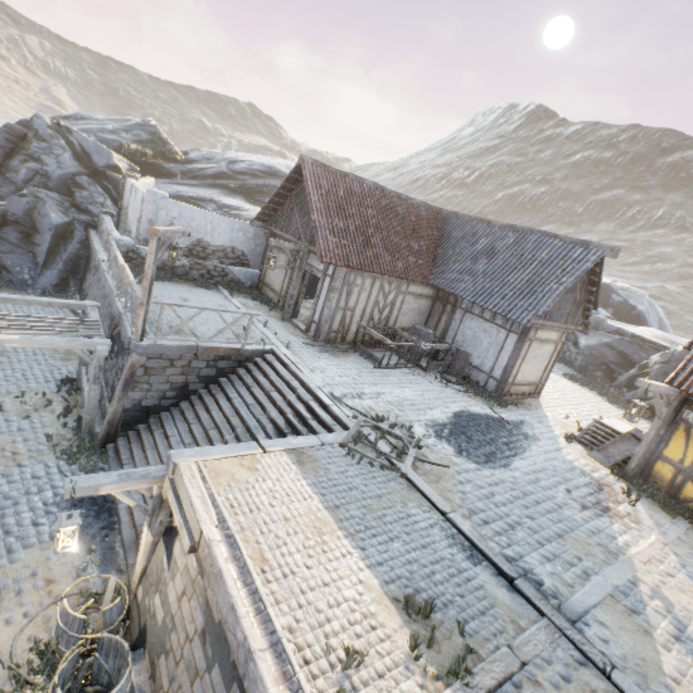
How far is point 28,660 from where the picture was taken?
638 centimetres

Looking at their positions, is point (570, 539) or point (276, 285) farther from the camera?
point (276, 285)

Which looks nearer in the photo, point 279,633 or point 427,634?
point 279,633

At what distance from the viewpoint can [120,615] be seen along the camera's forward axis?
6738 millimetres

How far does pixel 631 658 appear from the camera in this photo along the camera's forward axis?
6170mm

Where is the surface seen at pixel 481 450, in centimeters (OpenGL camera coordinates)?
(348, -264, -1074)

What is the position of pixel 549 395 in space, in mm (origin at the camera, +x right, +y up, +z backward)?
(8582, -1983, -17575)

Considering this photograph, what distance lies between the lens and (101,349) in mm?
9858

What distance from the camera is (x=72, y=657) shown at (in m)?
5.78

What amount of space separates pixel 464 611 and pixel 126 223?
2013cm

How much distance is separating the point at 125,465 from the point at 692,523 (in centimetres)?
1422

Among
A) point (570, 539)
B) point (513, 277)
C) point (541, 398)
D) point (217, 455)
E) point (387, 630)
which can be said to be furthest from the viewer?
point (541, 398)

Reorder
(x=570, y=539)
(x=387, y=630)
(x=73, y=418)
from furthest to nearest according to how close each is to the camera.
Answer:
(x=73, y=418) → (x=570, y=539) → (x=387, y=630)

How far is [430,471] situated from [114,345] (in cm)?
1003

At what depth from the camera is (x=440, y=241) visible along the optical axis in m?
17.6

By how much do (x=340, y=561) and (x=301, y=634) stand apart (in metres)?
1.26

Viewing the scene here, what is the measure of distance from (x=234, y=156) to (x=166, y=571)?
33.1 meters

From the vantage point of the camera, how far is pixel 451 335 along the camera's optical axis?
16.4 meters

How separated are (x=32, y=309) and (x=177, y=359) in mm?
11174

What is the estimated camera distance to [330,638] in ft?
16.3

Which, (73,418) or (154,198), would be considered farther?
(154,198)

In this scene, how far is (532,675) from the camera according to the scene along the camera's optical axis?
5.39 meters

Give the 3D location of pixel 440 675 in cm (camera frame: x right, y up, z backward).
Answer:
(108, -379, -493)
